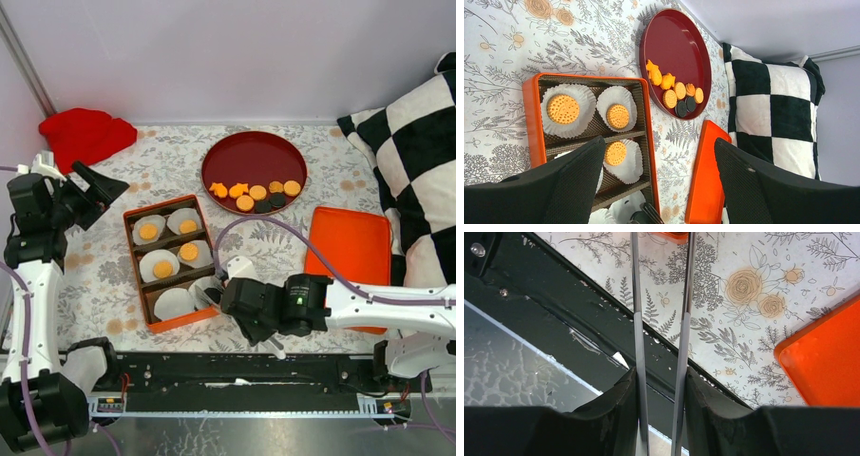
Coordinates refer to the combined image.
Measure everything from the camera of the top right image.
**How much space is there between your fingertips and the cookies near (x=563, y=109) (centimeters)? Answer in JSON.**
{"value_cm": 22.9}

